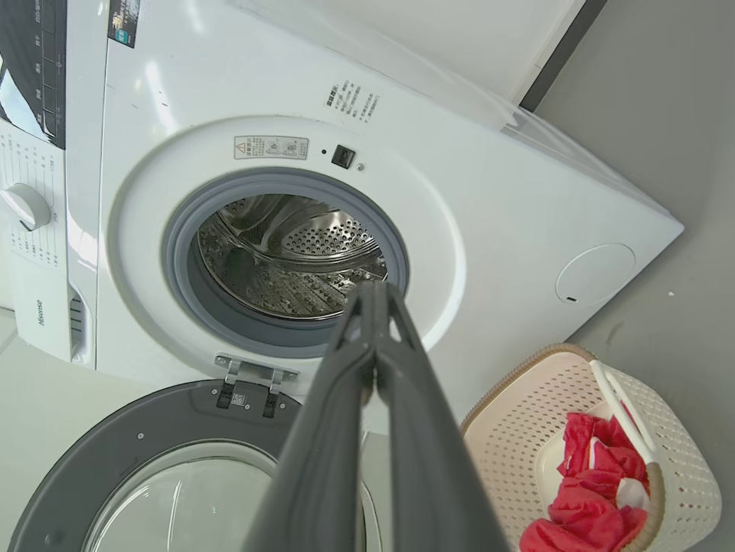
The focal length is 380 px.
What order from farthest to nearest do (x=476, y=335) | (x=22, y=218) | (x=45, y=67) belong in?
(x=476, y=335), (x=22, y=218), (x=45, y=67)

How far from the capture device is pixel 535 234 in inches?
19.22

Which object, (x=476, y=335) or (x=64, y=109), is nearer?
(x=64, y=109)

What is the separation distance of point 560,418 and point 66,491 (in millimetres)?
714

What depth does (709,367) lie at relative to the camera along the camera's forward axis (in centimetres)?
45.4

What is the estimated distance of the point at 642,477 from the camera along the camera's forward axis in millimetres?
437

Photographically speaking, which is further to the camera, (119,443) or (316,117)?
(119,443)

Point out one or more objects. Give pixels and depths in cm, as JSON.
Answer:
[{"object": "machine", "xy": [494, 192], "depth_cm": 44.8}, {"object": "door", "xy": [135, 444], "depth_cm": 53.6}]

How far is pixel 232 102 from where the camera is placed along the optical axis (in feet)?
1.226

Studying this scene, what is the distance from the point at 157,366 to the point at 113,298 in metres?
0.149

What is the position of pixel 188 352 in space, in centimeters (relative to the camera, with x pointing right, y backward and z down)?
(-29.9, -63.4, 12.8)

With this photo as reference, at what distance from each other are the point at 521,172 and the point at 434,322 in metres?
0.265

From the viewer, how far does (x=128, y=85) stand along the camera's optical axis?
36.4 centimetres

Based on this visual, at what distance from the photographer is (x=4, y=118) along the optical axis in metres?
0.392

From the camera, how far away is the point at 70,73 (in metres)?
0.359

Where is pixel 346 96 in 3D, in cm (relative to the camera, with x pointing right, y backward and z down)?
(-2.1, -37.4, -17.7)

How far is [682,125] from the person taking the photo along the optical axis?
576 mm

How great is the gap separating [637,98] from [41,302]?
1.050m
